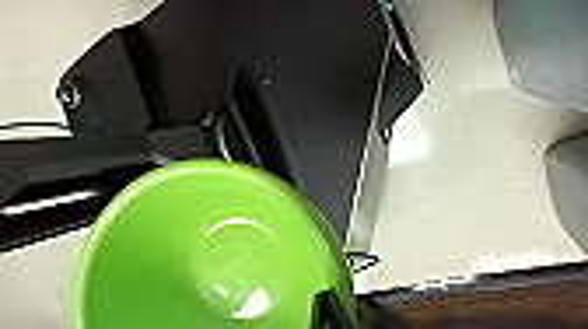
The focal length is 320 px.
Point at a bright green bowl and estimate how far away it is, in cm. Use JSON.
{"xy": [211, 257], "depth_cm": 18.0}
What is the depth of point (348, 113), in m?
0.413
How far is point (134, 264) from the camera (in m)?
0.164
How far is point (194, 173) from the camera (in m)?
0.155
